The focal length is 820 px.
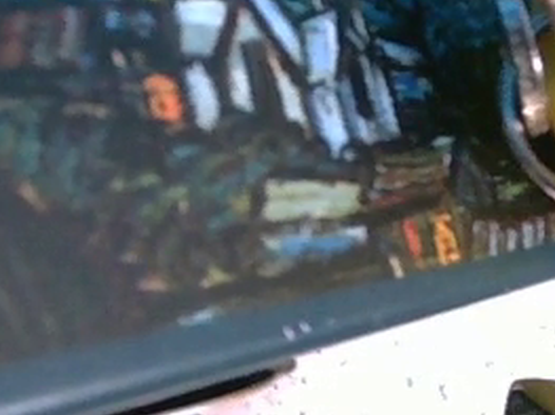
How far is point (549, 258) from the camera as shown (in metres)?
0.06

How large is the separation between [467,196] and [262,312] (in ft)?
0.07

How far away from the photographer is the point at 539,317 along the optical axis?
202 millimetres

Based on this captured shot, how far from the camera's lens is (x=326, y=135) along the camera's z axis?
0.167 ft

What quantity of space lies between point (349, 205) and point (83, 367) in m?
0.02

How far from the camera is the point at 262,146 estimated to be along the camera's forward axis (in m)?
0.05

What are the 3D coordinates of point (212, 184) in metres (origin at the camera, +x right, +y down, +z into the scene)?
(-0.004, -0.001, 0.044)

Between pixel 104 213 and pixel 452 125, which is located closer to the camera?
pixel 104 213

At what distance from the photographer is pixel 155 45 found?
0.04 metres

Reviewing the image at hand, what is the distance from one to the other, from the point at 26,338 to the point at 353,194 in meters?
0.02

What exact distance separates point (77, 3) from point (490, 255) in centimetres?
3.4

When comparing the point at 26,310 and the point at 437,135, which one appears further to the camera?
the point at 437,135

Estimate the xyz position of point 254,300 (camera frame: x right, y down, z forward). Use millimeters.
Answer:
(-1, 5, 44)

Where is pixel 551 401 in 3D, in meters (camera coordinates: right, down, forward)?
(0.027, 0.019, 0.085)

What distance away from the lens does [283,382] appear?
0.14 meters

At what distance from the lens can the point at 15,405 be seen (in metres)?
0.04

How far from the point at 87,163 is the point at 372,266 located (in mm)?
19

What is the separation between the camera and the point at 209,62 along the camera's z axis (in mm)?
46

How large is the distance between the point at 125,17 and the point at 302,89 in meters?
0.01

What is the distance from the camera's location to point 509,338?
19.2cm
